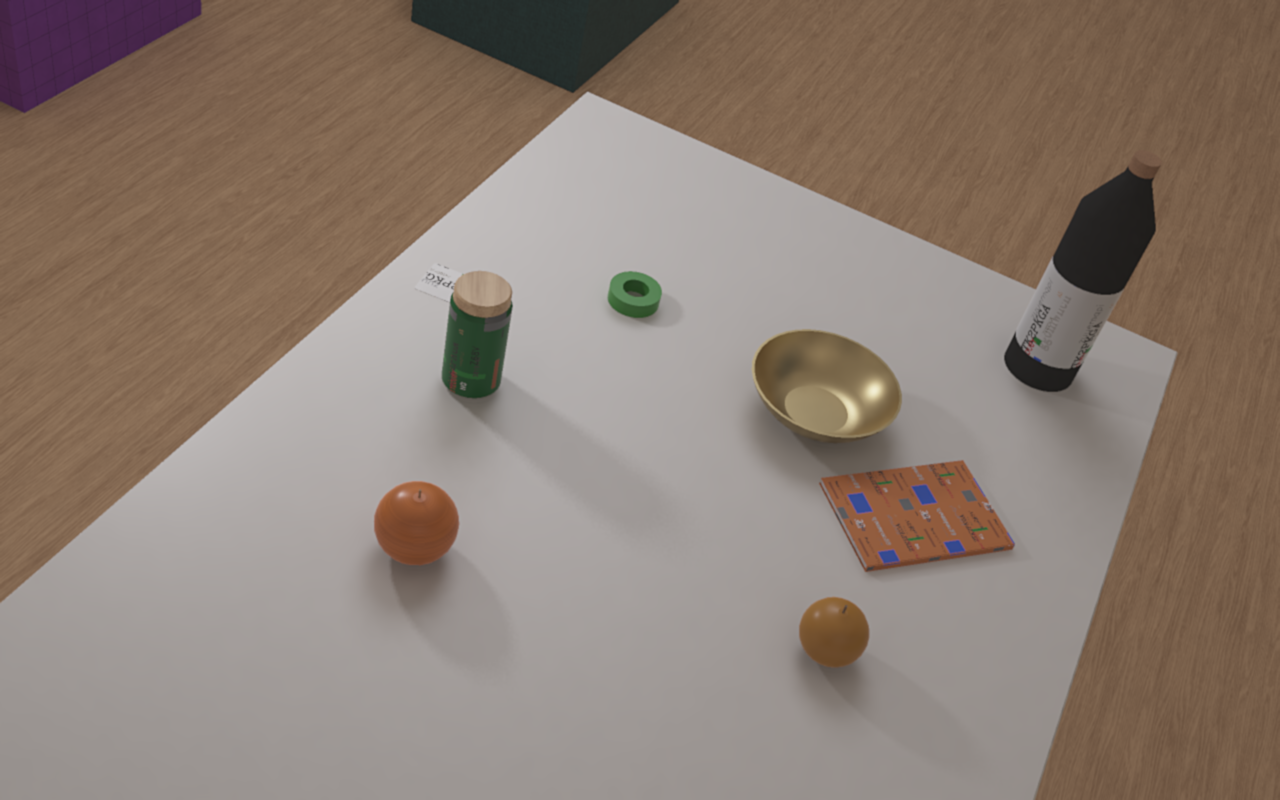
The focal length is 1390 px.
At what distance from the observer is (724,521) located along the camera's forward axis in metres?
1.425

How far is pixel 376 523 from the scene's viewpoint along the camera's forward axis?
1.283m

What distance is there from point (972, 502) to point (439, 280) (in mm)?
653

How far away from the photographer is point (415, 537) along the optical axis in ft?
4.150

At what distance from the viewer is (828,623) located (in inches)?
50.45

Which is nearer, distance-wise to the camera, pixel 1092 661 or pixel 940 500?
pixel 940 500

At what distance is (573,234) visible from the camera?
172.0 cm

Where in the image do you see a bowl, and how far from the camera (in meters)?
[825, 385], 1.597 meters

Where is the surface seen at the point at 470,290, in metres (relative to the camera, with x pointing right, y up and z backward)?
(-0.172, 0.111, -1.406)

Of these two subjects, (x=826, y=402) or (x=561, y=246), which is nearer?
(x=826, y=402)

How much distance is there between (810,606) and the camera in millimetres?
1309

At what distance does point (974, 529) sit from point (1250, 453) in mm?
1878

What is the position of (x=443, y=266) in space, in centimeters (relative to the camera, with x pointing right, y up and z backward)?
(-23.1, 15.7, -163.0)

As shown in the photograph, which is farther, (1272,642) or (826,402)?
(1272,642)

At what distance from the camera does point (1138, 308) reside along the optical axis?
3.379 m

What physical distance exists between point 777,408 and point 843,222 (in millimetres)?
400

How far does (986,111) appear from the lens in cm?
392.8

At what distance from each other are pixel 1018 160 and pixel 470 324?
271.5 cm
